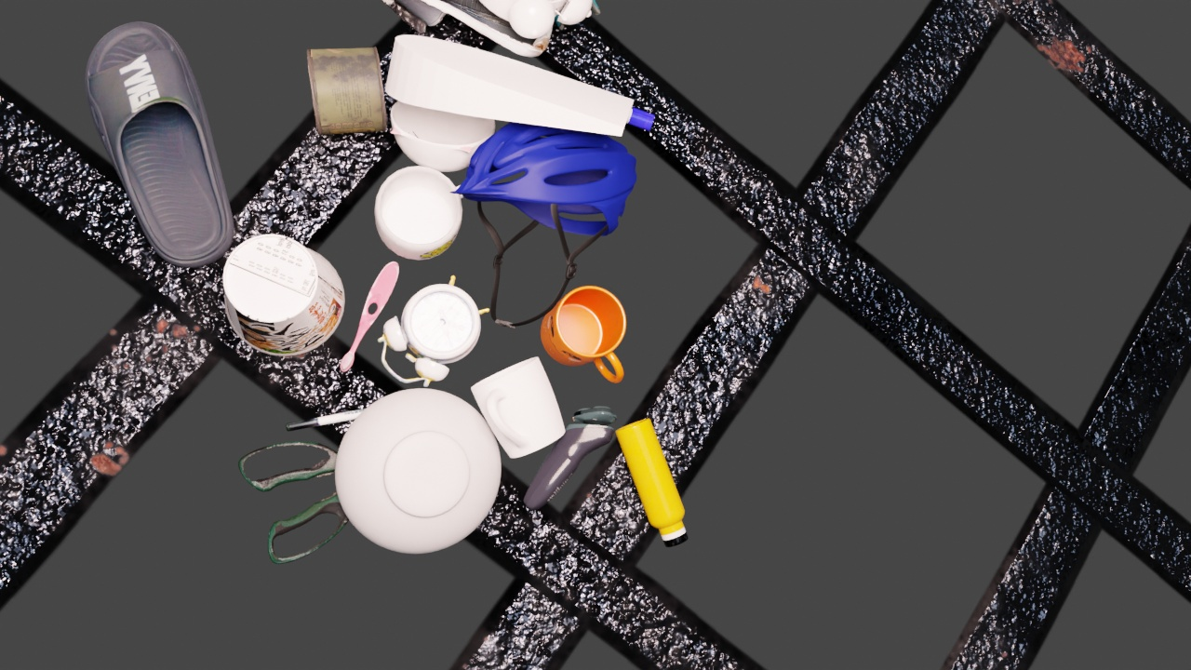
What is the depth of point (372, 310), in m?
0.932
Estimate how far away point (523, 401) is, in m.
0.878
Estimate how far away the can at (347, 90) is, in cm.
92.9
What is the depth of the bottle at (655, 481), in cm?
97.6
